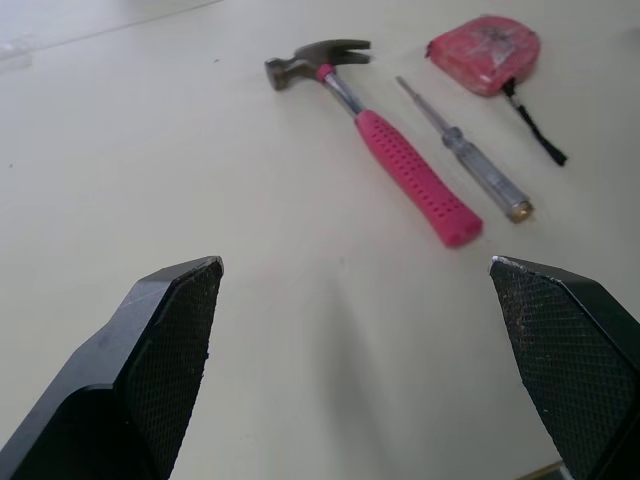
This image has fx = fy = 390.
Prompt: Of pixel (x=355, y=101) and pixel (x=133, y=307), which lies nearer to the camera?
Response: I'd say pixel (x=133, y=307).

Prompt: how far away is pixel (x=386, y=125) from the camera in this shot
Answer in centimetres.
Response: It's about 23.0cm away.

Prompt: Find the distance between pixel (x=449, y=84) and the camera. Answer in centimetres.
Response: Depth: 26.2cm.

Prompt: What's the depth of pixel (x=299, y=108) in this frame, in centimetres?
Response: Around 25.5cm.

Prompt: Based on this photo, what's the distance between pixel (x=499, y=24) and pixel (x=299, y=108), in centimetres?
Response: Around 14.9cm, point to point.

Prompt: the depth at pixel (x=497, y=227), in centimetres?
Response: Its depth is about 20.7cm.

